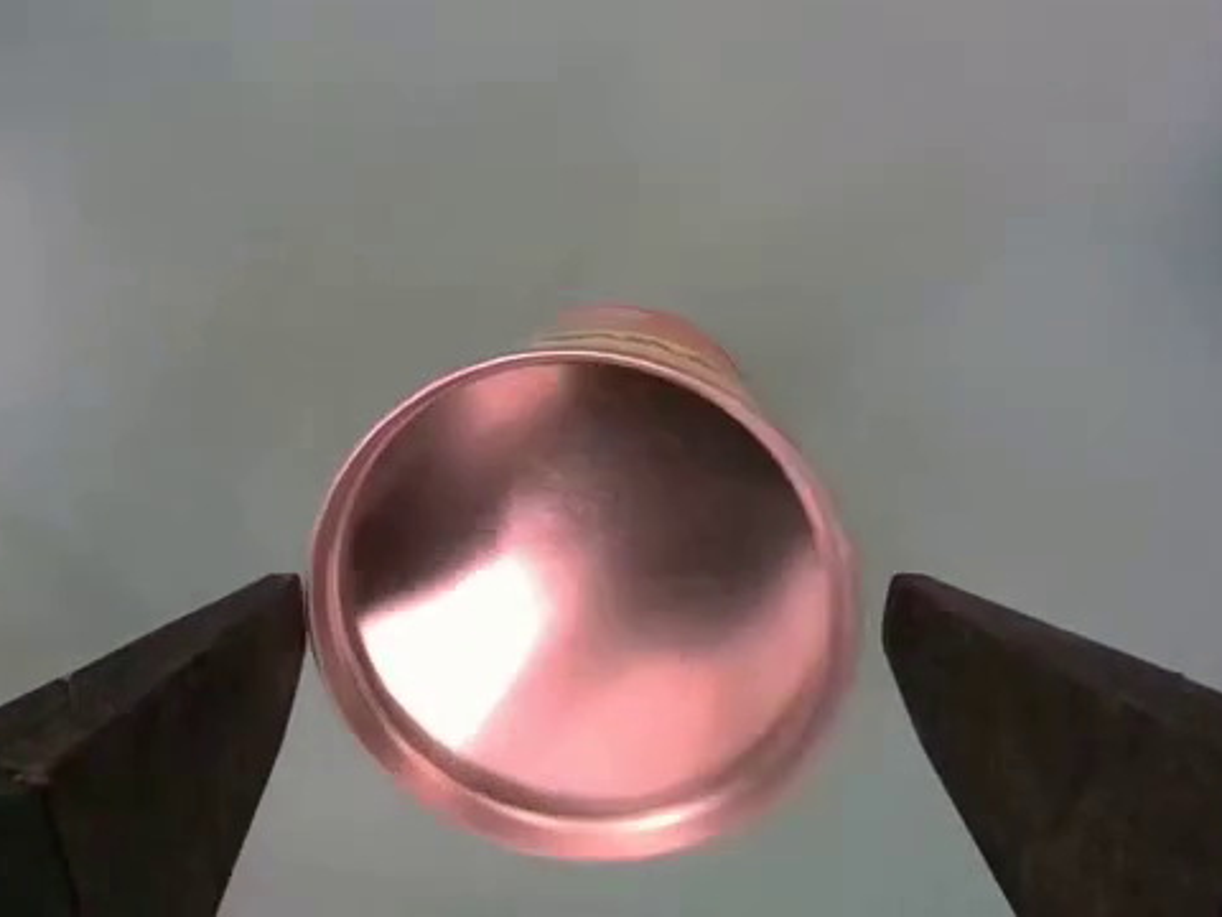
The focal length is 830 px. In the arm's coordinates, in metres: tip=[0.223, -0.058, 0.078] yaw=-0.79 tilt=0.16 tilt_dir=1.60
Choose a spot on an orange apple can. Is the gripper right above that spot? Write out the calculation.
Orange apple can: pixel (584, 625)
Where the gripper would land: (600, 609)
Gap right in the image ≈ -0.002 m
Gap up in the image ≈ 0.001 m
Image right, in the arm's axes = (cos(yaw), sin(yaw)) = (cos(-0.79), sin(-0.79)) = (0.704, -0.710)
Image up, in the arm's axes = (-sin(yaw), cos(yaw)) = (0.710, 0.704)
Move = gap right · image right + gap up · image up = -0.002 · (0.704, -0.710) + 0.001 · (0.710, 0.704) = (-0.001, 0.002) m
New position = tip + move = (0.223, -0.058) + (-0.001, 0.002) = (0.222, -0.056) m
Distance to move = √((-0.001)² + 0.002²) = 0.002 m
Lined up (within 0.02 m)? 0.002 < 0.02, so yes
